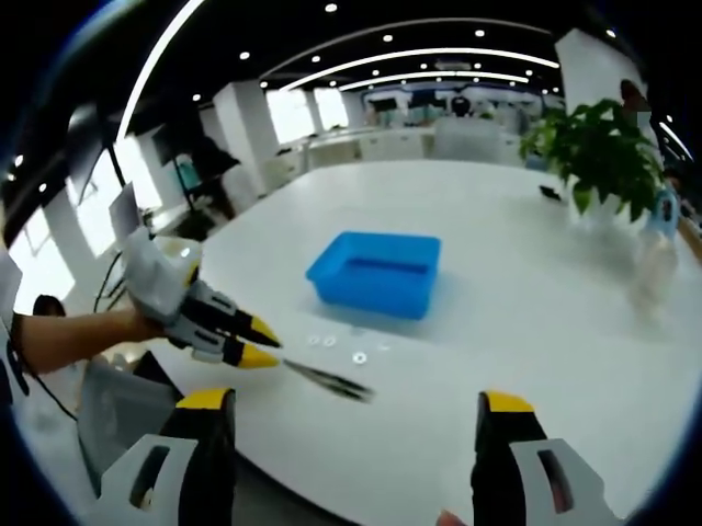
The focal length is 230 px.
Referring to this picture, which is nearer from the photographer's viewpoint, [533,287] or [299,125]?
[533,287]

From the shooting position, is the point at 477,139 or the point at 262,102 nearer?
the point at 477,139

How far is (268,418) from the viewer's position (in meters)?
0.217

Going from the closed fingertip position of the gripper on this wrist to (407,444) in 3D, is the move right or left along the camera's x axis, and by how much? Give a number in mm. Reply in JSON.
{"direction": "right", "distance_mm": 46}

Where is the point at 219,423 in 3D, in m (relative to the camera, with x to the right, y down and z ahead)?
(-0.051, 0.055, 0.065)

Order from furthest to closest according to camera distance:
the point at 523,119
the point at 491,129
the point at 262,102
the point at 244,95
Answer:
the point at 262,102, the point at 244,95, the point at 523,119, the point at 491,129

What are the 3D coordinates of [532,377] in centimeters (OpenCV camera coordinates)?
(19.6, 10.8, 18.3)

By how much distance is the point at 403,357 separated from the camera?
9.84 inches

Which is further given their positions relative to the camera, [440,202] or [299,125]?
[299,125]

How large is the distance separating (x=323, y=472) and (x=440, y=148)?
5.444 feet

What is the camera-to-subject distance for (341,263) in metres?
0.397

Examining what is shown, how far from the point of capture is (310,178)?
1.038m

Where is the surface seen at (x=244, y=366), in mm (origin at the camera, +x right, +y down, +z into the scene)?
(-118, 93, 218)

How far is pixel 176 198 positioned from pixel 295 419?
4733 millimetres

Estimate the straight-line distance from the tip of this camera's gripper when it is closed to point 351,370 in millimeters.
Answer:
132

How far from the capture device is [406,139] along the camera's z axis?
7.382ft

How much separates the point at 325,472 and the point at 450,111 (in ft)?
19.448

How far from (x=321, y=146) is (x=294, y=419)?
3.650 m

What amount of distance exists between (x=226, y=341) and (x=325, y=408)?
0.127 metres

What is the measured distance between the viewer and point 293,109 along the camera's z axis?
4359mm

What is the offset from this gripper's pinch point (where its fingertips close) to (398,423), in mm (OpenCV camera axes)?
(39, 78, 67)

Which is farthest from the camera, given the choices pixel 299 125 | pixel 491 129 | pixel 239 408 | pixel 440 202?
pixel 299 125

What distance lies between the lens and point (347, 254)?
40.4 centimetres

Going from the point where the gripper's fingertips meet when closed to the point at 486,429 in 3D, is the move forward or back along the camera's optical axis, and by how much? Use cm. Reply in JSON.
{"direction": "back", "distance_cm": 5.8}

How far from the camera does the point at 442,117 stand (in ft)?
3.935

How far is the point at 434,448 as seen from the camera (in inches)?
6.41

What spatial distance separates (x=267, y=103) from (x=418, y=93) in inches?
131.91
